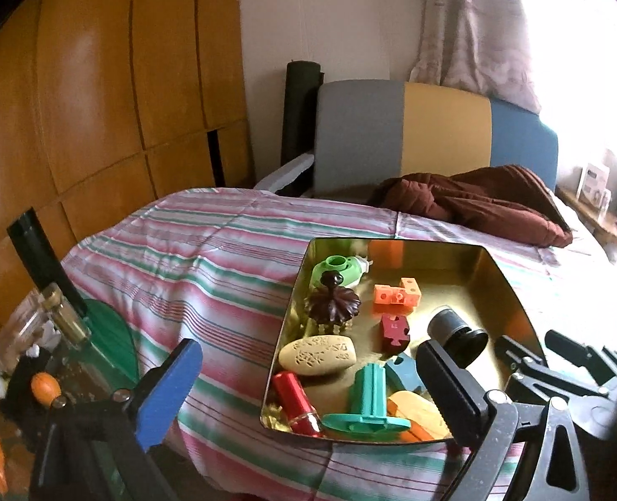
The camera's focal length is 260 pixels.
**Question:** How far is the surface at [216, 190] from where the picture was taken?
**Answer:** 757 mm.

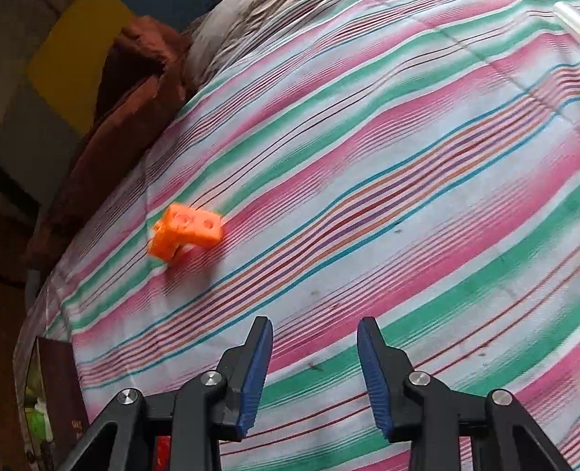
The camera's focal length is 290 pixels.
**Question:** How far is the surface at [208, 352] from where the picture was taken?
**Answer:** 174 mm.

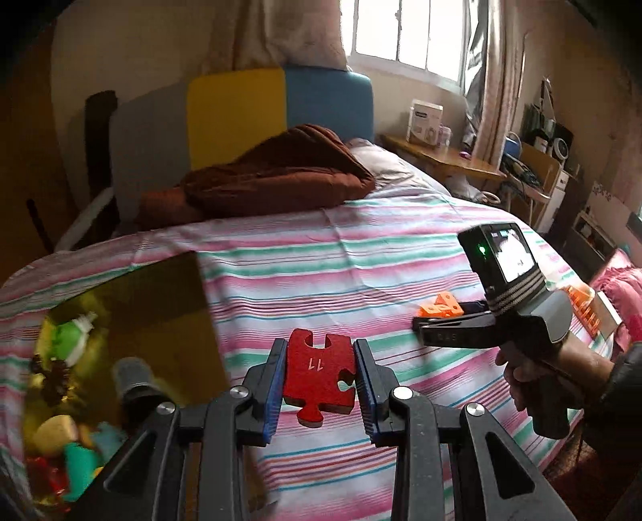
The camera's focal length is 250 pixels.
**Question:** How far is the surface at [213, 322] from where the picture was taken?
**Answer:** 262 mm.

